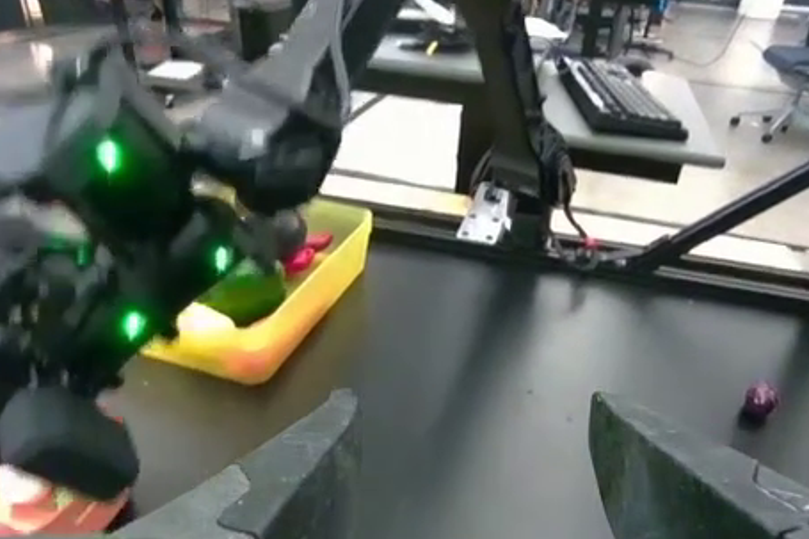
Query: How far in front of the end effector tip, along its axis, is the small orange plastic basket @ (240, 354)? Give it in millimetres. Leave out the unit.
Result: 343
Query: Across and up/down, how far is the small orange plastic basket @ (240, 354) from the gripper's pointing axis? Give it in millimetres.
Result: 166 to the left and 140 down
